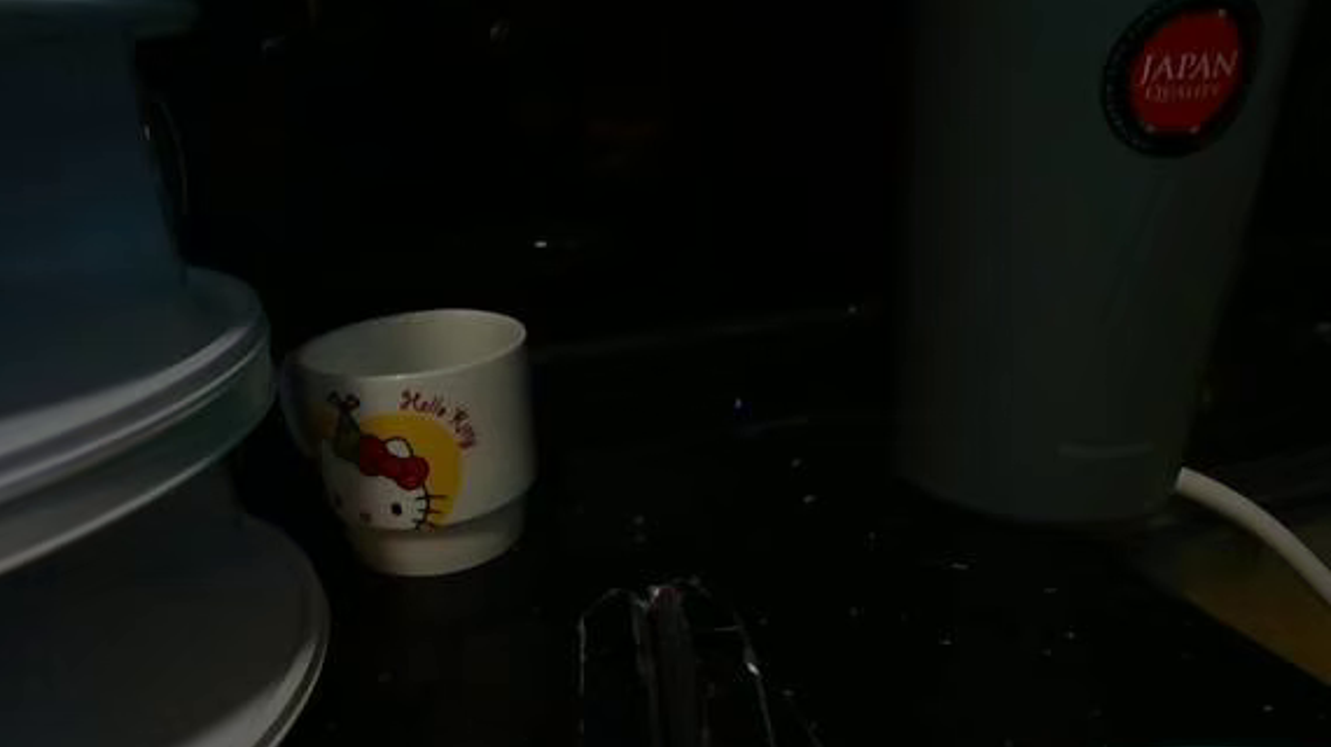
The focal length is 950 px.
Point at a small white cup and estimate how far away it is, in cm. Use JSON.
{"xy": [409, 405], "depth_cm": 31.5}
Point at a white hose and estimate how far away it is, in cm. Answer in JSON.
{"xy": [1199, 486], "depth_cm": 39.2}
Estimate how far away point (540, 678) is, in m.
0.295
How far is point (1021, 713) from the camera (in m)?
0.267
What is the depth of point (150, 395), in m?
0.206
